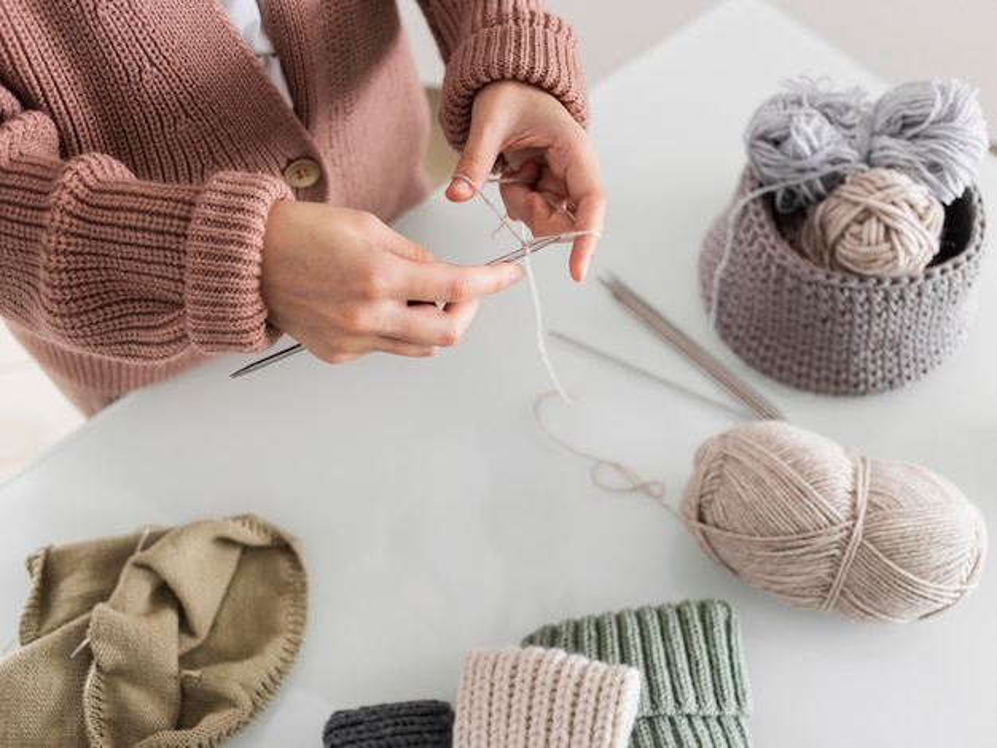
**Question:** I'd like to know the width of the gray yarn ball at (806, 142).
**Answer:** 0.075 m

**Question:** How wide is the beige yarn ball at (833, 525) from the gripper's point of view?
**Answer:** 0.084 m

**Question:** How long is the gray knitted basket at (836, 306) at its longest point?
**Answer:** 0.156 m

